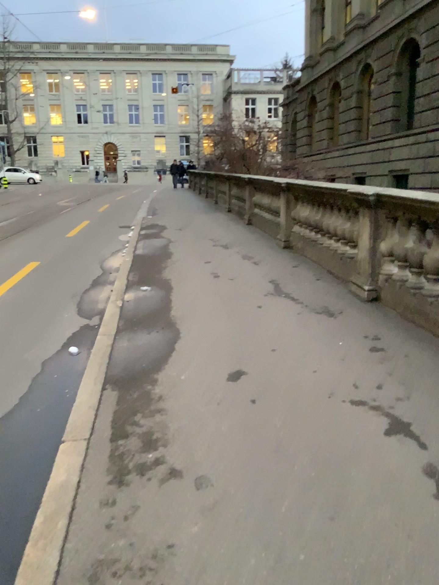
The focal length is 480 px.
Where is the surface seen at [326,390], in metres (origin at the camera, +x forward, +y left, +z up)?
(3.05, -0.68, -0.66)

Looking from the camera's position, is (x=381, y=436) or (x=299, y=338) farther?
(x=299, y=338)

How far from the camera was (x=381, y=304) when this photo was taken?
4.53 meters

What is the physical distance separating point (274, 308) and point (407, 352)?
4.57 feet

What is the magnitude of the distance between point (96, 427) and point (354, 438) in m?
1.42

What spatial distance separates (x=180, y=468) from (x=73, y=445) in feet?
2.11

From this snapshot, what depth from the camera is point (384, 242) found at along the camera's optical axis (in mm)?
4535

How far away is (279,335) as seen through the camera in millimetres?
3984

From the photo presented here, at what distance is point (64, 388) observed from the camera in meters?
3.37

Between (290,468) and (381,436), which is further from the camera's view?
(381,436)

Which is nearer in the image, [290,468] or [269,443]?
[290,468]

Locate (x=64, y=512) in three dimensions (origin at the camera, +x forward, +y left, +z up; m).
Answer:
(2.07, 0.66, -0.97)

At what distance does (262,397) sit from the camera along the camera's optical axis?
118 inches

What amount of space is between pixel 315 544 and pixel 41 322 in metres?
3.67

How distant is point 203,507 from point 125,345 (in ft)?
6.72

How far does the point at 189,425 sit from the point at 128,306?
247 centimetres

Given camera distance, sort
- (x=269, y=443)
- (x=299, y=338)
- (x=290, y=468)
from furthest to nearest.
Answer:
1. (x=299, y=338)
2. (x=269, y=443)
3. (x=290, y=468)

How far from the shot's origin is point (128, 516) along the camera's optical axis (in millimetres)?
2033

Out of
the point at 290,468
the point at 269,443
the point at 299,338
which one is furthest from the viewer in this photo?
the point at 299,338

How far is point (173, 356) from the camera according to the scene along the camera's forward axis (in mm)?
3688

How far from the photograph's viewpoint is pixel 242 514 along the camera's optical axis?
2.02 metres

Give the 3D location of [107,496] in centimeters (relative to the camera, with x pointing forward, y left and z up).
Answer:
(216, 50, -94)

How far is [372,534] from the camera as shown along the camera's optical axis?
189 cm
